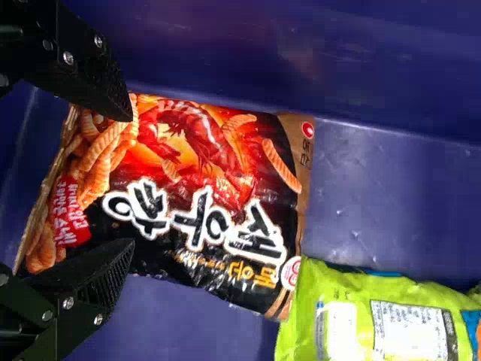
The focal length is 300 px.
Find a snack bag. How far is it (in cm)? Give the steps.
Pixel: (204, 183)
Endpoints: (50, 172), (303, 220)
Apparent size = √((303 - 50)² + (220 - 172)²) = 258 px
Actual size ≈ 19.3 cm
Depth = focal length · actual size / apparent size = 300 · 19.3 / 258 = 22.4 cm
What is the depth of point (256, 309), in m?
0.225
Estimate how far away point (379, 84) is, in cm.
23.3
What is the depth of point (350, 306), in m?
0.230
